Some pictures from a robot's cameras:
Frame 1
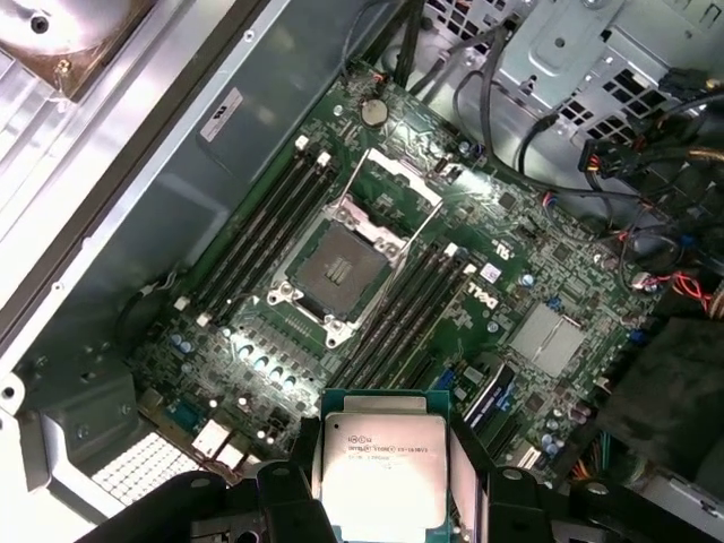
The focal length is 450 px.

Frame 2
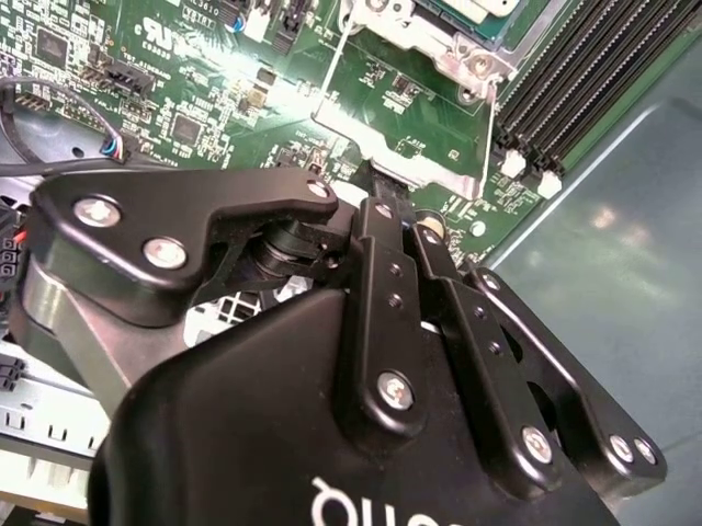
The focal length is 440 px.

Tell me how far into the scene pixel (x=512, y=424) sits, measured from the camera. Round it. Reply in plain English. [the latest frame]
The camera sees pixel (x=512, y=424) at a depth of 7 cm.
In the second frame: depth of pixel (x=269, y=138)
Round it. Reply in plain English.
The picture puts pixel (x=269, y=138) at a depth of 20 cm.
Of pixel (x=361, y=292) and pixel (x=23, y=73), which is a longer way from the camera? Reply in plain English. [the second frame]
Comparing how far pixel (x=361, y=292) and pixel (x=23, y=73) are from the camera, the farther is pixel (x=23, y=73).
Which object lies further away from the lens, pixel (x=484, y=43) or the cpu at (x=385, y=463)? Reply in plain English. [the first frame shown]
Comparing the cpu at (x=385, y=463) and pixel (x=484, y=43), the more distant object is pixel (x=484, y=43).
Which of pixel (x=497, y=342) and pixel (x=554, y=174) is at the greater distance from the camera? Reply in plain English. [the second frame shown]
Between pixel (x=497, y=342) and pixel (x=554, y=174), the more distant from the lens is pixel (x=554, y=174).
